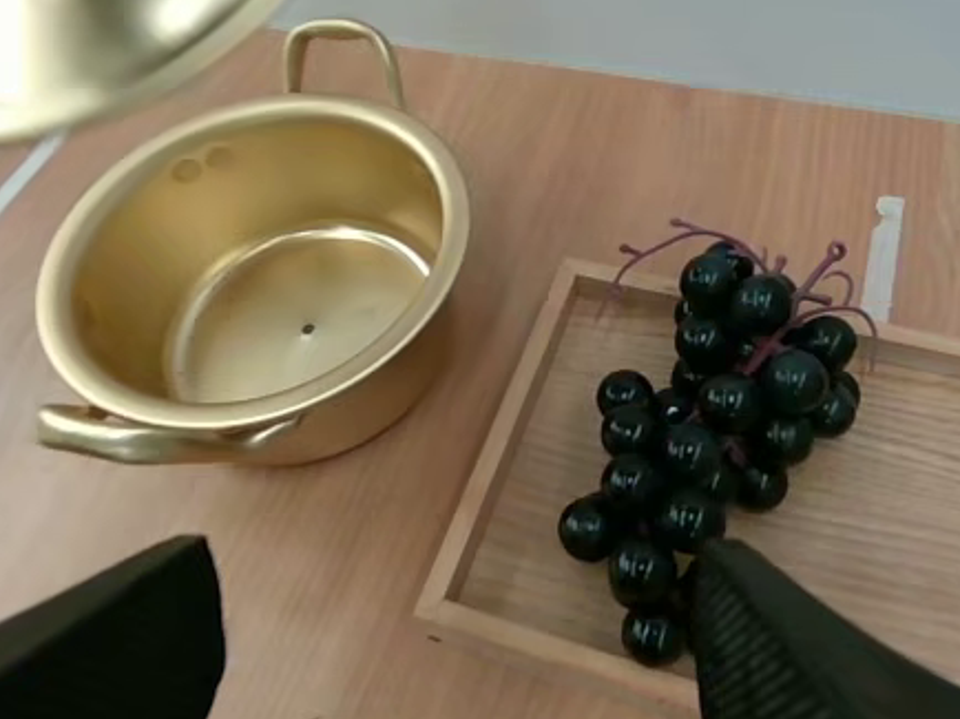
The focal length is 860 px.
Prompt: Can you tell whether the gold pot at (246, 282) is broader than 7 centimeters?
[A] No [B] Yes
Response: B

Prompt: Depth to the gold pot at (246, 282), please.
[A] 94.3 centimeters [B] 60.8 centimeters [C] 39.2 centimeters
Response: C

